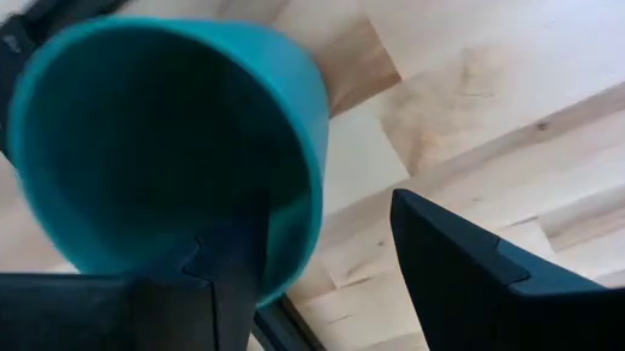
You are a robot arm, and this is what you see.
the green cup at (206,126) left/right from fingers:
5.0 cm left
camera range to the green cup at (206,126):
17.9 cm
